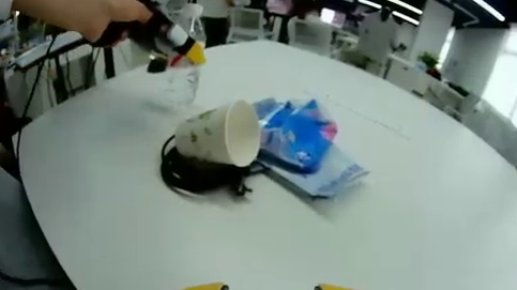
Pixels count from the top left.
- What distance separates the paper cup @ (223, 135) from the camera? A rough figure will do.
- 21 cm.
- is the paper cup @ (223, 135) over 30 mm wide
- Yes.
